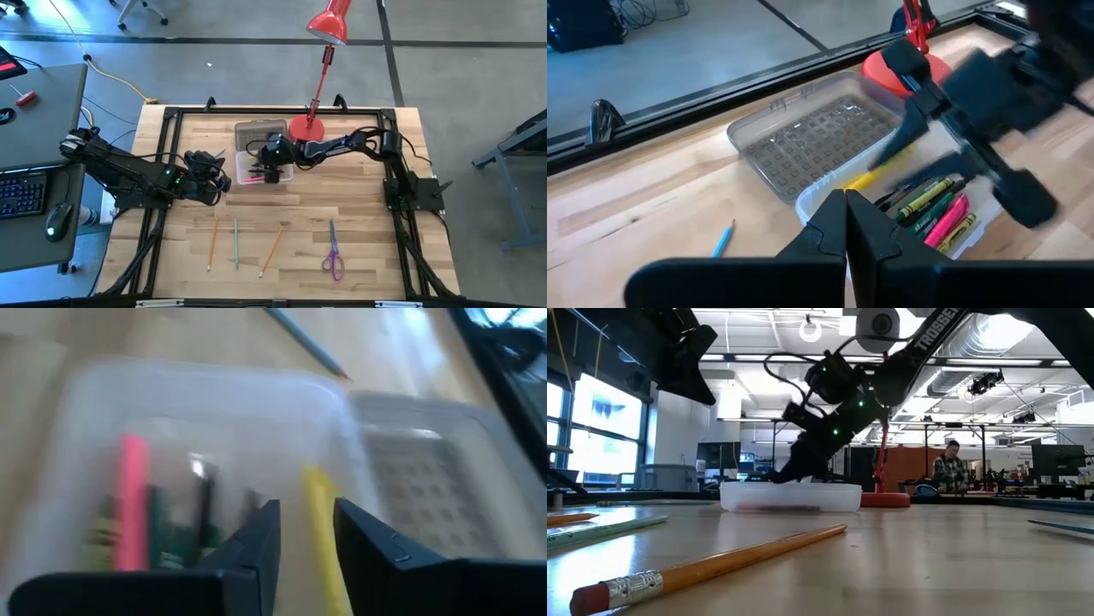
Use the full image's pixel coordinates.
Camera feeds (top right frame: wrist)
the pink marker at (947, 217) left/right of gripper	right
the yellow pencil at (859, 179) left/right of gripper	right
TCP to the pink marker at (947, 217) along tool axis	145 millimeters
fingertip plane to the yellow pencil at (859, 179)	185 millimeters
